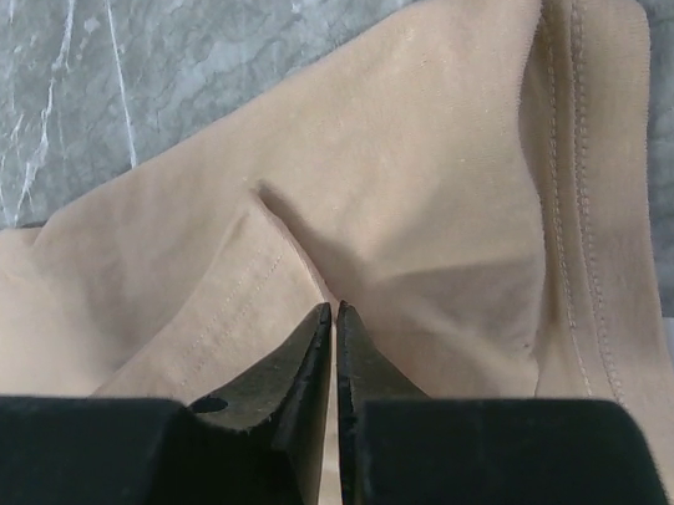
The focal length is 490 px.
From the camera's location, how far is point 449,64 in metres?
0.122

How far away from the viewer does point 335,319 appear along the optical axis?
0.148m

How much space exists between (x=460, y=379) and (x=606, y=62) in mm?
102

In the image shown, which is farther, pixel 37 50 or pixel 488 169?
pixel 37 50

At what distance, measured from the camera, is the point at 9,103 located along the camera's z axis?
0.243m

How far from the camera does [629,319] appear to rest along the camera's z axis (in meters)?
0.141

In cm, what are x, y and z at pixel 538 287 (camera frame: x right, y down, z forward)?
(5.7, 1.0, 13.6)

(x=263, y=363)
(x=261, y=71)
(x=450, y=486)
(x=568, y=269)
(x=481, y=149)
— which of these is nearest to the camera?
(x=450, y=486)

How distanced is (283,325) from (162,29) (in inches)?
4.78

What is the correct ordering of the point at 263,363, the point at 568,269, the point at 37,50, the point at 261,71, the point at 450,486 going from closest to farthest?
the point at 450,486, the point at 263,363, the point at 568,269, the point at 261,71, the point at 37,50

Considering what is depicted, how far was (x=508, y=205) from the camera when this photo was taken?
0.127 metres

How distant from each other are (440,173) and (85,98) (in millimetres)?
170

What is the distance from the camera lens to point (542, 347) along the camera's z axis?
0.493 ft

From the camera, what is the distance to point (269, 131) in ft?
0.531

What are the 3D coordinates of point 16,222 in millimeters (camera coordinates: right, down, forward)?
(-177, -17, 273)

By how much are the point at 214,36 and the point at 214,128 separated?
0.109 feet

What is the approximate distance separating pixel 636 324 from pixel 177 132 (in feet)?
0.583

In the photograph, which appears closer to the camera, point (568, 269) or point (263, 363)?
point (263, 363)

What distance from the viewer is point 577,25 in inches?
4.75

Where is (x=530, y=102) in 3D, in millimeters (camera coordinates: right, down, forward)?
(53, -42, 134)

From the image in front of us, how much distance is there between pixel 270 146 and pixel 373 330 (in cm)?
7.1

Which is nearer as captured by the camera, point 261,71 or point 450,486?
point 450,486

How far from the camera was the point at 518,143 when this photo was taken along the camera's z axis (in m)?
0.117
